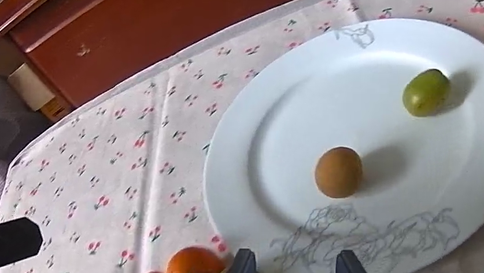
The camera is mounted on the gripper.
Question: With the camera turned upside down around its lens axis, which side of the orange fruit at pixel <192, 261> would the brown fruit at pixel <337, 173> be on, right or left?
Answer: left

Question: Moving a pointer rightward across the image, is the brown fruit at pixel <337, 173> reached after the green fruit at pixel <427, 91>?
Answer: no

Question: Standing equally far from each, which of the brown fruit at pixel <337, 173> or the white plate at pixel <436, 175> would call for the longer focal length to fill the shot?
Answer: the brown fruit

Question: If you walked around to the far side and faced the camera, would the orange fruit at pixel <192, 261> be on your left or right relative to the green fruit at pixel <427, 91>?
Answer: right

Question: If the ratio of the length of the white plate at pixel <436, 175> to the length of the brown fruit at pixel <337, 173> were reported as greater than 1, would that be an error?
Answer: no

